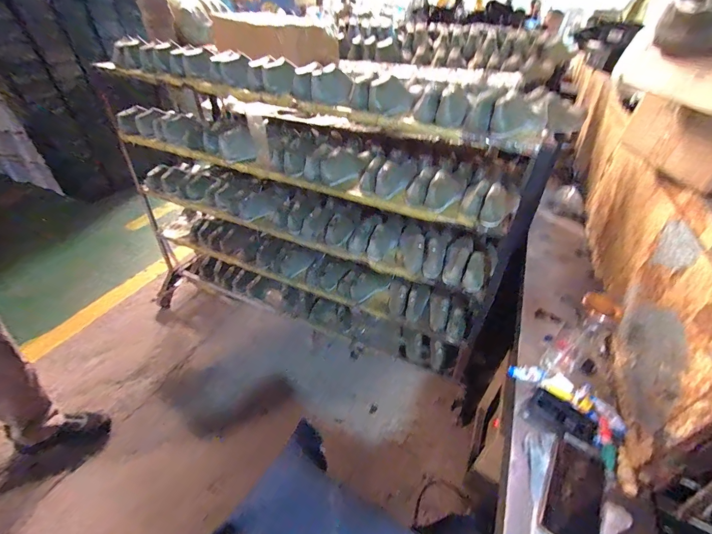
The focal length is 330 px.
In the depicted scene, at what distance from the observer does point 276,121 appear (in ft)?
4.629

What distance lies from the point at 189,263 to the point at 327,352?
33.31 inches

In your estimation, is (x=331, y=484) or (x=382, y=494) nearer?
(x=331, y=484)

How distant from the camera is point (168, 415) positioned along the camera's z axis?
50.64 inches

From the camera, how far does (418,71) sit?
1.338 metres

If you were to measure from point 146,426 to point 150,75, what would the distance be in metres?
1.220

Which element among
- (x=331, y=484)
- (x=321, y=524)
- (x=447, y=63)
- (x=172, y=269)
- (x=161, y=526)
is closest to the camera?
(x=321, y=524)

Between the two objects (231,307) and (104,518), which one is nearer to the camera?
(104,518)

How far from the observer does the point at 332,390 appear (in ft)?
4.589

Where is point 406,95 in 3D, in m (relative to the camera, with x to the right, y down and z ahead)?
(0.131, -0.445, 0.843)

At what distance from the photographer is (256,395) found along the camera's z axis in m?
1.322

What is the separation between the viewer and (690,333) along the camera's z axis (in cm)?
51.3

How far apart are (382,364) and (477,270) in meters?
0.609

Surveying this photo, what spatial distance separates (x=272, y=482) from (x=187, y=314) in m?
1.371

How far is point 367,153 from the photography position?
1.144 meters

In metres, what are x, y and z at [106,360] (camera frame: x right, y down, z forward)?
(-1.066, 0.400, 1.454)

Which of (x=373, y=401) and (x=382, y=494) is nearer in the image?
(x=382, y=494)

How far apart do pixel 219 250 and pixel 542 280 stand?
123.6 cm

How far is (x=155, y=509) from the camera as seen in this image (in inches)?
41.70

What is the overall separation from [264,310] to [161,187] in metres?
0.696

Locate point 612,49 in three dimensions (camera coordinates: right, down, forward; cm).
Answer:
(137.6, -116.6, 171.5)

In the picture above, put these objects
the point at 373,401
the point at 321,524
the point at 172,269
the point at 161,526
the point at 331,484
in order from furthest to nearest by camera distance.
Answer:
1. the point at 172,269
2. the point at 373,401
3. the point at 161,526
4. the point at 331,484
5. the point at 321,524

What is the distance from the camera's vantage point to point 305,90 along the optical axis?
0.914m
